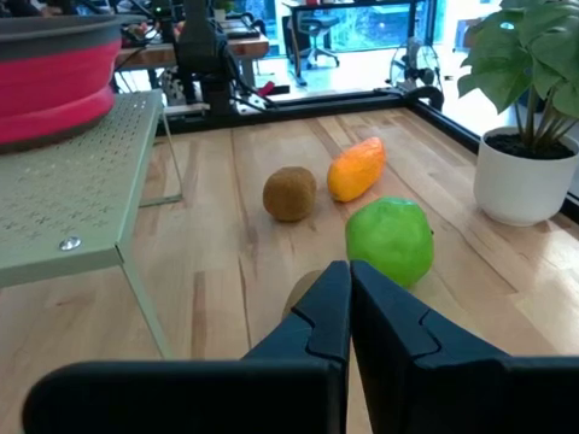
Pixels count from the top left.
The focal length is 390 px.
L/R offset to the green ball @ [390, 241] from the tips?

In the left-right direction, the green ball @ [390, 241] is displaced from the claw by 4.6 cm right.

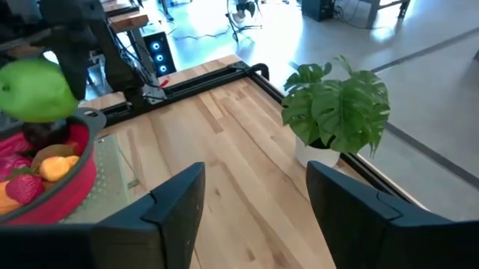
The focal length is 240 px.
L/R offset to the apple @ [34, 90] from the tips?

In the left-right direction, the apple @ [34, 90] is displaced from the claw by 22.9 cm left.

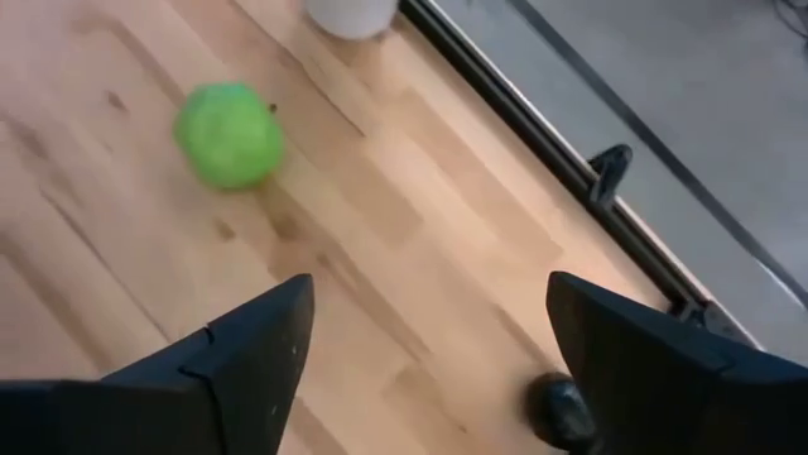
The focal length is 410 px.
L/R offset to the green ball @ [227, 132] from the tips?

In the left-right direction, the green ball @ [227, 132] is displaced from the claw by 13.2 cm left.

